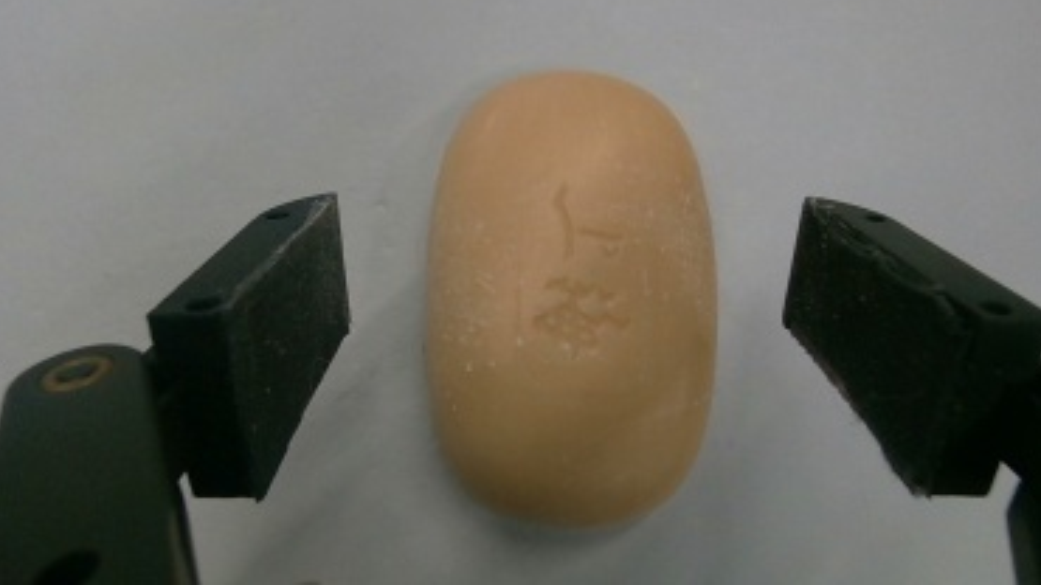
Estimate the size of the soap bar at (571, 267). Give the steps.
True size ≈ 9.0 cm
Edge pixels: (571, 74), (571, 524)
Size in the image = 524 − 74 = 450 px
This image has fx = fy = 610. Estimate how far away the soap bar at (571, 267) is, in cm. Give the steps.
Depth = focal length × true size / size in the image = 610 × 9.0 / 450 = 12.2 cm
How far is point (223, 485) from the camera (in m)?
0.074
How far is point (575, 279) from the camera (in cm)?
11.5
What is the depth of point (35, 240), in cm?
13.1
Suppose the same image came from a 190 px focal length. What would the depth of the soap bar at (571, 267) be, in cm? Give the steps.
Depth = focal length × true size / size in the image = 190 × 9.0 / 450 = 3.8 cm
